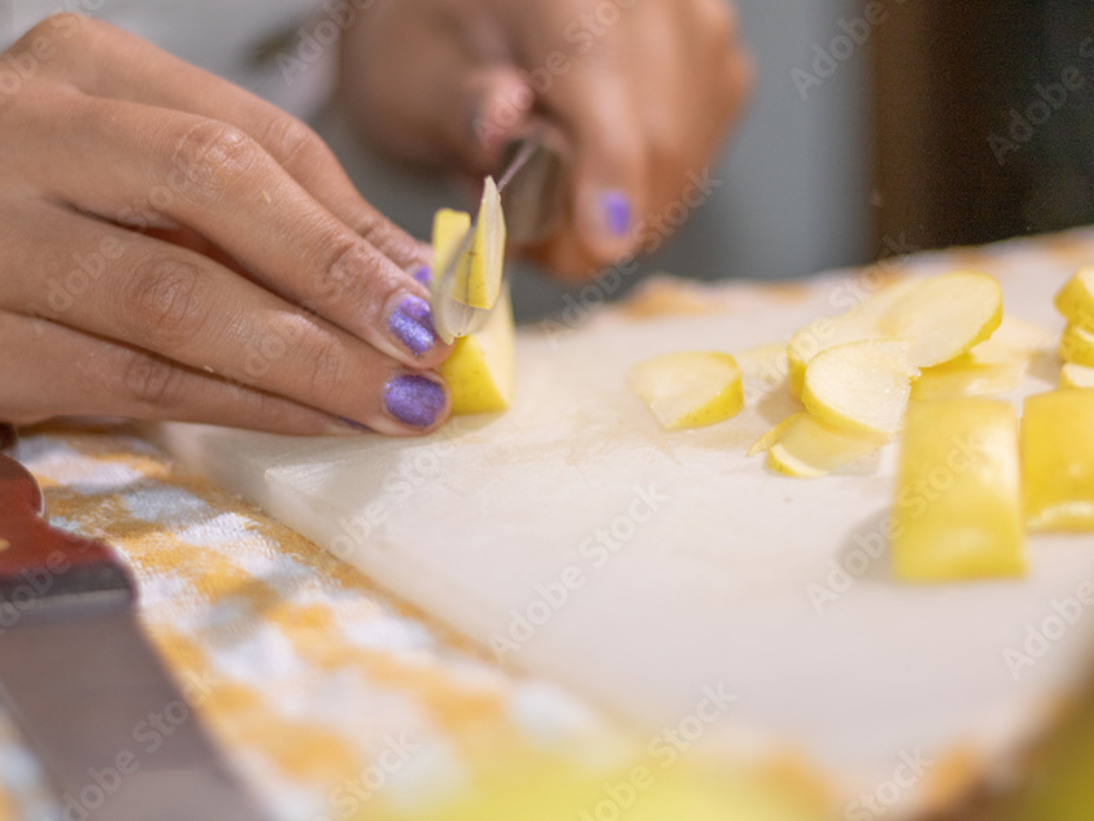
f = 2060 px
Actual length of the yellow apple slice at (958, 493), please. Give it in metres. 0.038
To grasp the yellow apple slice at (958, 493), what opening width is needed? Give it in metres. 0.026
